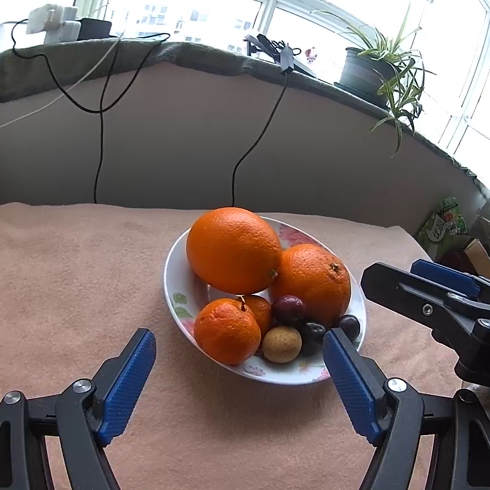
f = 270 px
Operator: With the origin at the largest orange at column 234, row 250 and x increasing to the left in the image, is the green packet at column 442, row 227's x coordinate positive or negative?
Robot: Negative
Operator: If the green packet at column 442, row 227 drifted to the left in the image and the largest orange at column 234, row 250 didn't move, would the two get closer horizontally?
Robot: Yes
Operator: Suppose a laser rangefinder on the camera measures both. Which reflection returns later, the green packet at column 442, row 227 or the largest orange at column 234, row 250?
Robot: The green packet
